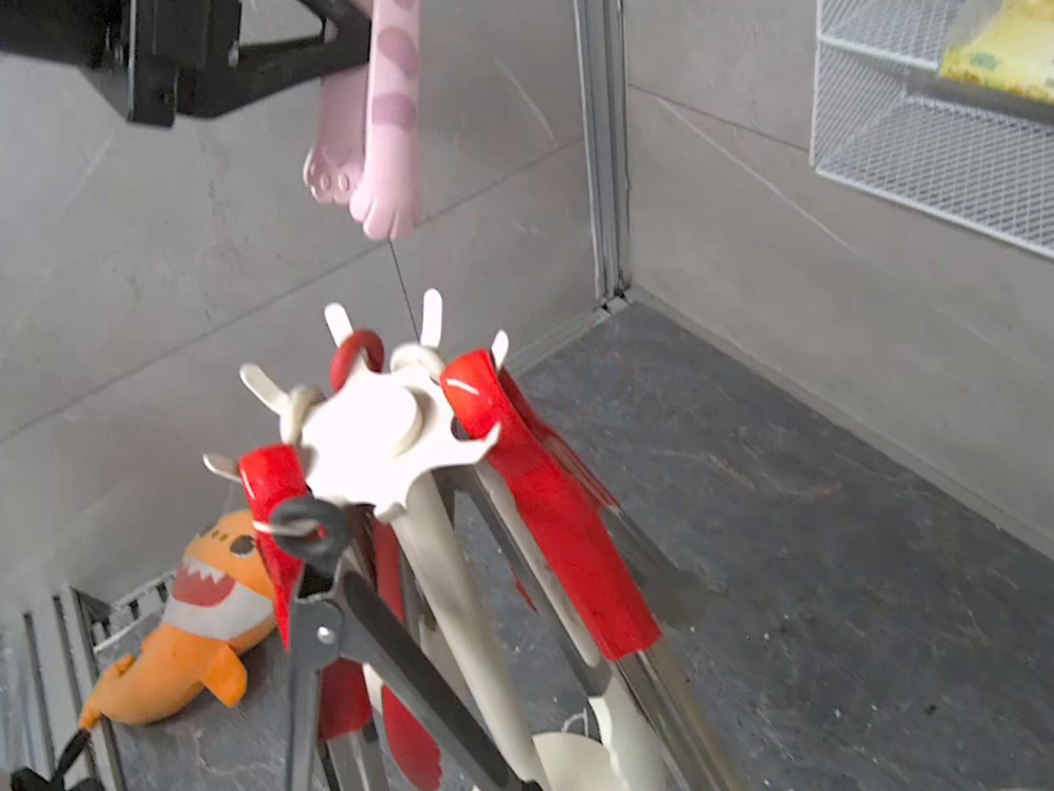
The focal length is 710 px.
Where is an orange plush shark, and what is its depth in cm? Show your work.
Pixel: (220, 601)
Edge pixels: (162, 617), (247, 675)
Size in the image = √((247 − 162)² + (675 − 617)²) = 103 px
Actual size ≈ 8.3 cm
Distance from the camera = focal length × actual size ÷ size in the image = 710 × 8.3 ÷ 103 = 57.2 cm
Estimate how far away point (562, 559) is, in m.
0.243
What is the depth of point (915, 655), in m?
0.543
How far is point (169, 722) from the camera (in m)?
0.611
